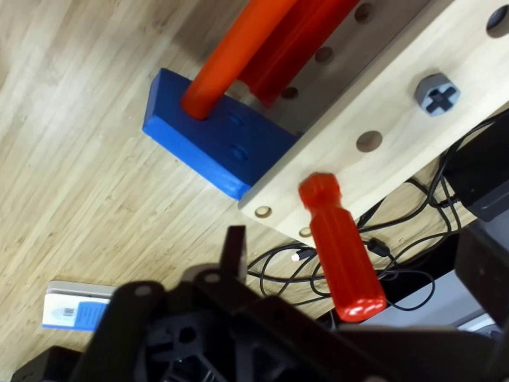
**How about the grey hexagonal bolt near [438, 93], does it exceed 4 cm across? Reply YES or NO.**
NO.

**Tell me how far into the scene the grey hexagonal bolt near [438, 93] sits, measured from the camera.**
Approximately 190 mm.

